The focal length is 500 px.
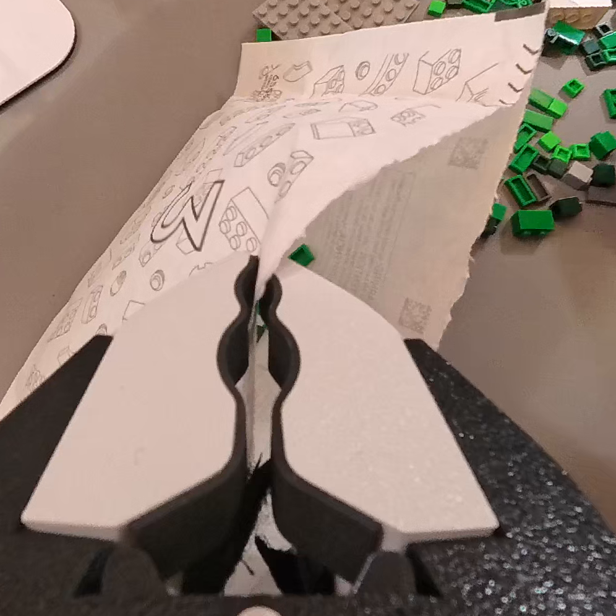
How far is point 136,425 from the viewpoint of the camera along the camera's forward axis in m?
0.075

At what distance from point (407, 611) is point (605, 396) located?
22.2 centimetres

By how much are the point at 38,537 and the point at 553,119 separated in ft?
0.975

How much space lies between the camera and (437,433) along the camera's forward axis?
80 mm

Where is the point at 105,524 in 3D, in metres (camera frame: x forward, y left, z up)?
(0.062, 0.026, -0.028)

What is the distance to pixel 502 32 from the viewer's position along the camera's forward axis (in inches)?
6.55

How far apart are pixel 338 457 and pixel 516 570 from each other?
0.025 metres

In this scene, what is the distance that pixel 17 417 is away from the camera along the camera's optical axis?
0.074m

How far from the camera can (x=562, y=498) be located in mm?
73

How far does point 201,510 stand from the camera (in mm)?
68

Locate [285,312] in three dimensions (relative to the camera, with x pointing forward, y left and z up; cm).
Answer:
(10.3, 0.6, -0.1)

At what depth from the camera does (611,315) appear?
0.250 meters

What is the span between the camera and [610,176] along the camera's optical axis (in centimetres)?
26.3

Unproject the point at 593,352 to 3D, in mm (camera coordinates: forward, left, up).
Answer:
(245, -128, -20)

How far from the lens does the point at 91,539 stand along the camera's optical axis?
61 mm
